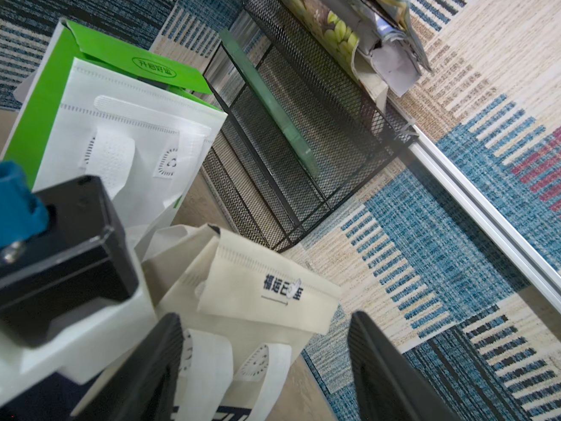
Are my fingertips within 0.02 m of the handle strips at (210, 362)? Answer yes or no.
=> No
